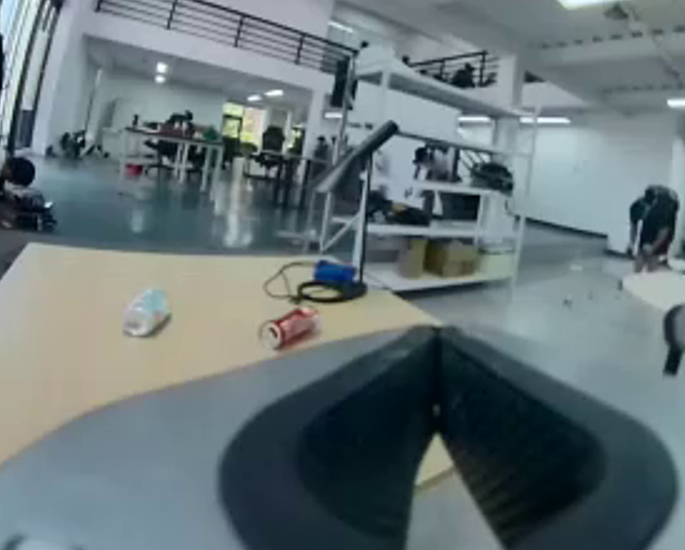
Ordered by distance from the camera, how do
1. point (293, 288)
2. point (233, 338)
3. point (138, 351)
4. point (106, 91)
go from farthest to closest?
point (106, 91)
point (293, 288)
point (233, 338)
point (138, 351)

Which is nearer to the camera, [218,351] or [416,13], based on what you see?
[218,351]

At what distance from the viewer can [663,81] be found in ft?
10.745

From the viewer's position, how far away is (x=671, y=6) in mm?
1751

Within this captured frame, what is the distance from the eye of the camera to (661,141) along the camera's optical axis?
380.7 cm

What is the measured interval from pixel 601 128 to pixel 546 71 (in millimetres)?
1559

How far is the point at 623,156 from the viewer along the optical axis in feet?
14.098

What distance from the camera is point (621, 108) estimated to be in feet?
13.033

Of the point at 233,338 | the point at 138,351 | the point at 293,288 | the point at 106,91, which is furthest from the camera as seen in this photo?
the point at 106,91

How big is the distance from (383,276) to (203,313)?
241.7 cm

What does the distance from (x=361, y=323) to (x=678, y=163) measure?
560.2 cm

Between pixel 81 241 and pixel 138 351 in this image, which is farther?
pixel 81 241

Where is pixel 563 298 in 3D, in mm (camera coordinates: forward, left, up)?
(3486, -2174, -356)

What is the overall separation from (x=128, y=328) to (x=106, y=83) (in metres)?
6.110

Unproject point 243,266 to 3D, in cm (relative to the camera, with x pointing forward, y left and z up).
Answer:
(122.6, 30.9, 2.0)

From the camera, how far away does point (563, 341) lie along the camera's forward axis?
263.1 centimetres

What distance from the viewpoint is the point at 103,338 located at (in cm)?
70.2

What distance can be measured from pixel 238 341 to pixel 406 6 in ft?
10.360

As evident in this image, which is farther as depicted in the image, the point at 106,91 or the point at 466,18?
the point at 106,91

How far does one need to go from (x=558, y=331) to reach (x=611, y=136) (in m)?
3.611

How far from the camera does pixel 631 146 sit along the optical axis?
416.7 cm

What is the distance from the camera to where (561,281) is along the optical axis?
4022 mm

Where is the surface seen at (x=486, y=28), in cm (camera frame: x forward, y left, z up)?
(305.0, -142.3, 245.5)
